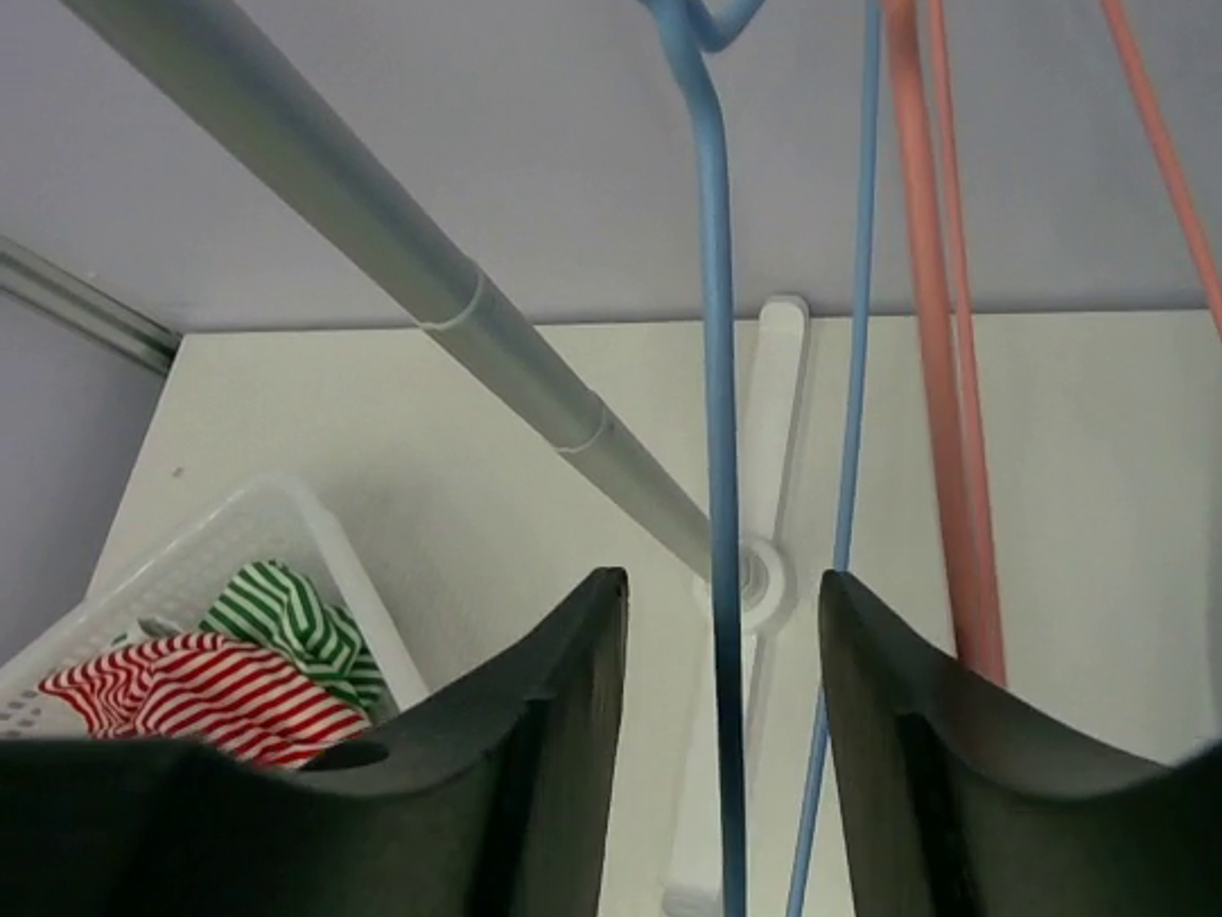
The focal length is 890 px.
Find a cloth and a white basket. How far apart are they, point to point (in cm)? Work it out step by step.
Cloth: pixel (208, 687), depth ≈ 49.4 cm
White basket: pixel (274, 518), depth ≈ 53.4 cm
Offset across the image ≈ 9.5 cm
Depth offset = 53.4 − 49.4 = 4.0 cm
Distance = √(offset across the image² + depth offset²) = √(9.5² + 4.0²) = 10.3 cm
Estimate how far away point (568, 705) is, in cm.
9.3
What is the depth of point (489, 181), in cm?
49.2
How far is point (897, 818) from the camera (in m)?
0.081
